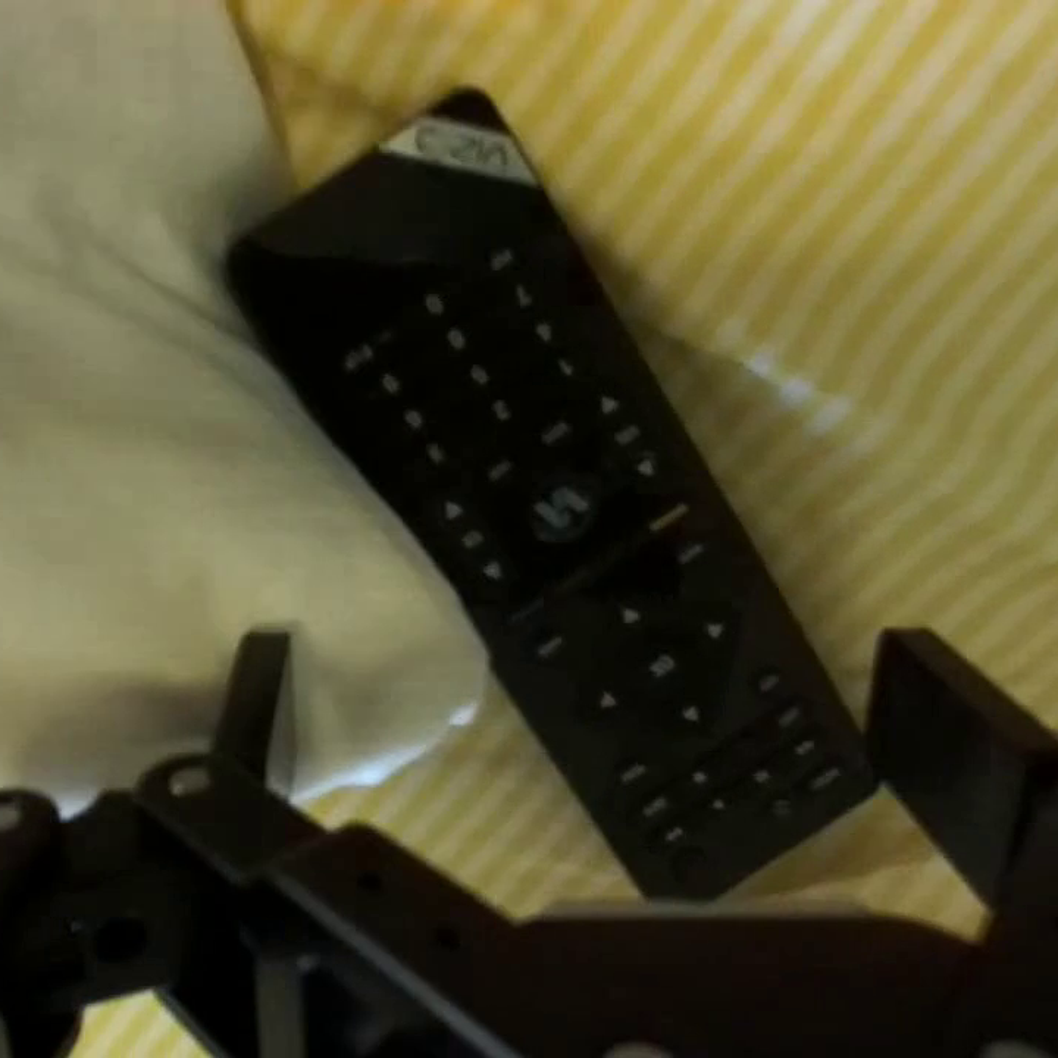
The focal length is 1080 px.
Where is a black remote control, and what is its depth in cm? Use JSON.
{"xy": [447, 343], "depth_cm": 19.0}
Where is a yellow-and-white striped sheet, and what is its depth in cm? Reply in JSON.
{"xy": [944, 215], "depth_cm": 19.6}
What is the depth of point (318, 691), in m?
0.160
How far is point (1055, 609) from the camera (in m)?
0.213
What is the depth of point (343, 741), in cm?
16.3
